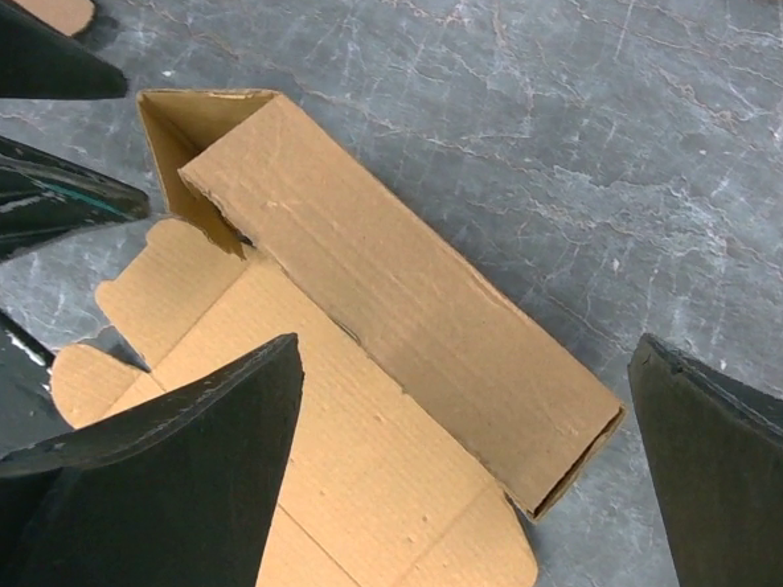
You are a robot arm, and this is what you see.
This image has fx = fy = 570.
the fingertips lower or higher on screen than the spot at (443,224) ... lower
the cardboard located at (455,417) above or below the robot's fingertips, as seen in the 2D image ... below
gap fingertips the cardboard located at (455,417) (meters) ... 0.055
